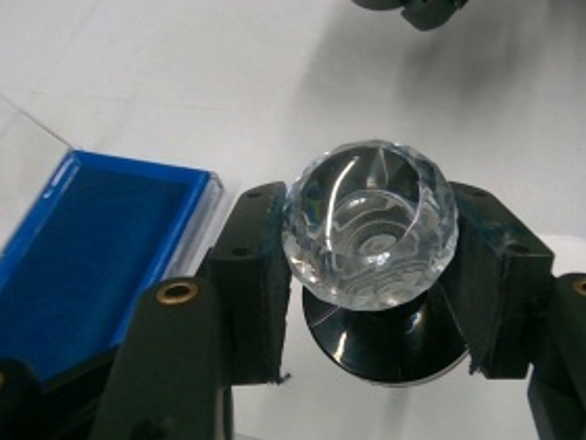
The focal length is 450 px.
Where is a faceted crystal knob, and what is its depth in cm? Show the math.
Location: (357, 263)
Opposite edges: (284, 225), (455, 225)
Span in pixels = 455 - 284 = 171 px
Actual span: about 3.6 cm
Depth = focal length * actual span / span in pixels = 450 * 3.6 / 171 = 9.5 cm
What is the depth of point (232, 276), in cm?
8.0
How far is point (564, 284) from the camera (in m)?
0.078
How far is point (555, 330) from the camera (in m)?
0.076
